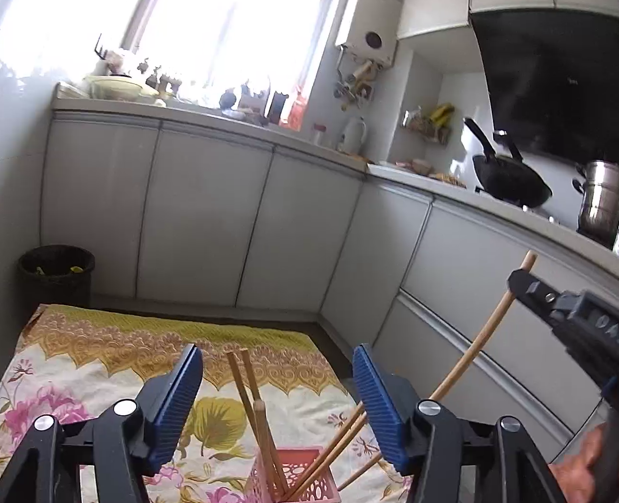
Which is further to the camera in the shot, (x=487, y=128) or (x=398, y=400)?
(x=487, y=128)

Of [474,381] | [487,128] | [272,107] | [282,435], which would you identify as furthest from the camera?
[272,107]

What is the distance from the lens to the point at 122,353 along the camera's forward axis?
0.402 metres

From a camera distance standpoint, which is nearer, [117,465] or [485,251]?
[117,465]

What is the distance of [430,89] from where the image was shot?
4.755 feet

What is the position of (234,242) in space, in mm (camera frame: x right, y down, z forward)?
(-274, -35, 1058)

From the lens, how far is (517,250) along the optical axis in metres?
0.606

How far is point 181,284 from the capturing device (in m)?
1.022

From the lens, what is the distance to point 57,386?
27.5cm

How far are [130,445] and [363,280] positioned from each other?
3.613 feet

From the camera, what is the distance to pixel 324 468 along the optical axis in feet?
0.800

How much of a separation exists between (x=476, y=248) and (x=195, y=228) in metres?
0.894

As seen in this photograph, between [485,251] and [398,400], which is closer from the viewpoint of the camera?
[398,400]

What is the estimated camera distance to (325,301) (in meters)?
1.323

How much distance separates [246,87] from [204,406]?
1.508 meters

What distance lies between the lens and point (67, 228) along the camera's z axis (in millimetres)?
756

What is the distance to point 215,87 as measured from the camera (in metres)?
1.379

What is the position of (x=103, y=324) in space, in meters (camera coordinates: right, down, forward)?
(-0.386, 0.131, 0.446)

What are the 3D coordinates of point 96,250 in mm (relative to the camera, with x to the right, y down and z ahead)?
(-731, -19, 832)

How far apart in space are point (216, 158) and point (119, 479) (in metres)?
0.991

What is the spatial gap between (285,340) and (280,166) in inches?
25.46

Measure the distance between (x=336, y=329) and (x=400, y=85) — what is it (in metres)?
1.337

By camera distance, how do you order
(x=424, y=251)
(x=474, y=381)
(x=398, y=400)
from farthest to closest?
(x=424, y=251)
(x=474, y=381)
(x=398, y=400)
